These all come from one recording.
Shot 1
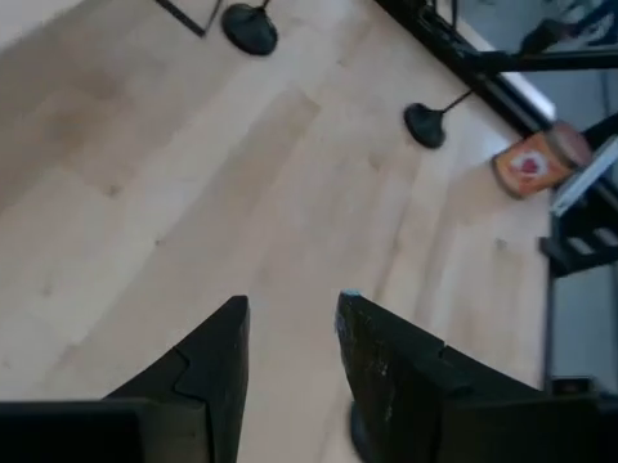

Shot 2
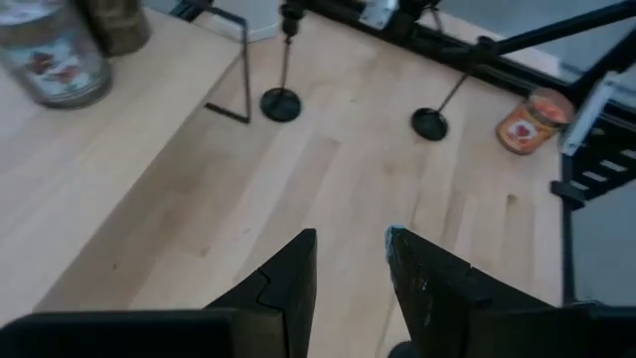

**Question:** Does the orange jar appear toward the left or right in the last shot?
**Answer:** right

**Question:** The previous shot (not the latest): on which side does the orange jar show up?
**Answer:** right

